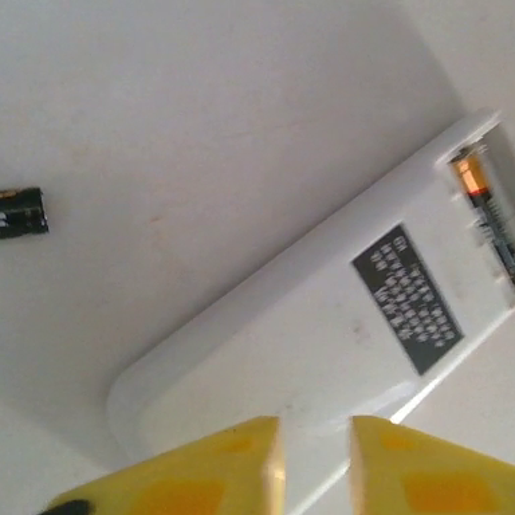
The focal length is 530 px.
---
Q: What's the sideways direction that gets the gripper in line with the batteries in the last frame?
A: right
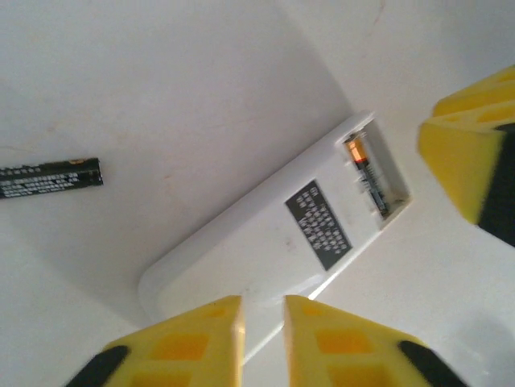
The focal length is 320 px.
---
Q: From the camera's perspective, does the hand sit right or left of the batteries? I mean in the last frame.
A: left
